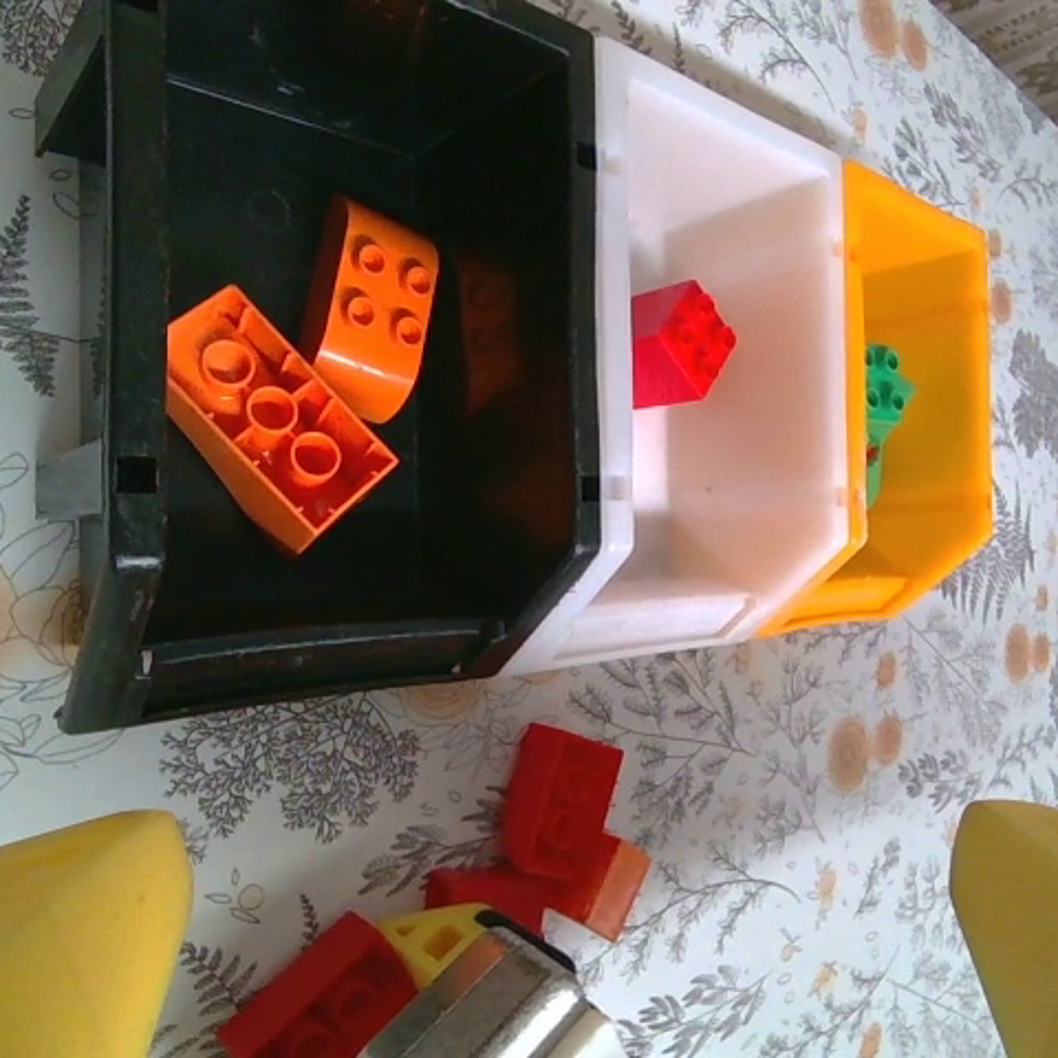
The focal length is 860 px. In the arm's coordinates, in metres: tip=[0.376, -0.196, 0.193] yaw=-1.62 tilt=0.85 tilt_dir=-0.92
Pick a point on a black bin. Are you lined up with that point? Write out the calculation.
Black bin: pixel (217, 120)
Spot straight below the gripper: (169, 706)
Offset right in the image ≈ 0.019 m
Offset up in the image ≈ 0.159 m
Image right, in the arm's axes = (cos(yaw), sin(yaw)) = (cos(-1.62), sin(-1.62)) = (-0.049, -0.999)
Image up, in the arm's axes = (-sin(yaw), cos(yaw)) = (0.999, -0.049)
Move = offset right × image right + offset up × image up = 0.019 × (-0.049, -0.999) + 0.159 × (0.999, -0.049) = (0.158, -0.027) m
Goal = tip + move = (0.376, -0.196) + (0.158, -0.027) = (0.534, -0.223) m
Length of the move = √(0.158² + (-0.027)²) = 0.160 m
Lined up (within 0.02 m)? 0.160 ≥ 0.02, so no
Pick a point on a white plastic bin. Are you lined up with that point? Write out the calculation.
White plastic bin: pixel (719, 199)
Spot straight below the gripper: (169, 706)
Offset right in the image ≈ 0.189 m
Offset up in the image ≈ 0.169 m
Image right, in the arm's axes = (cos(yaw), sin(yaw)) = (cos(-1.62), sin(-1.62)) = (-0.049, -0.999)
Image up, in the arm's axes = (-sin(yaw), cos(yaw)) = (0.999, -0.049)
Move = offset right × image right + offset up × image up = 0.189 × (-0.049, -0.999) + 0.169 × (0.999, -0.049) = (0.160, -0.197) m
Goal = tip + move = (0.376, -0.196) + (0.160, -0.197) = (0.536, -0.393) m
Length of the move = √(0.160² + (-0.197)²) = 0.254 m
Lined up (within 0.02 m)? 0.254 ≥ 0.02, so no
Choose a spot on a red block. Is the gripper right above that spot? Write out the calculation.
Red block: pixel (686, 342)
Spot straight below the gripper: (169, 706)
Offset right in the image ≈ 0.171 m
Offset up in the image ≈ 0.112 m
Image right, in the arm's axes = (cos(yaw), sin(yaw)) = (cos(-1.62), sin(-1.62)) = (-0.049, -0.999)
Image up, in the arm's axes = (-sin(yaw), cos(yaw)) = (0.999, -0.049)
Move = offset right × image right + offset up × image up = 0.171 × (-0.049, -0.999) + 0.112 × (0.999, -0.049) = (0.104, -0.176) m
Goal = tip + move = (0.376, -0.196) + (0.104, -0.176) = (0.480, -0.372) m
Length of the move = √(0.104² + (-0.176)²) = 0.204 m
Lined up (within 0.02 m)? 0.204 ≥ 0.02, so no
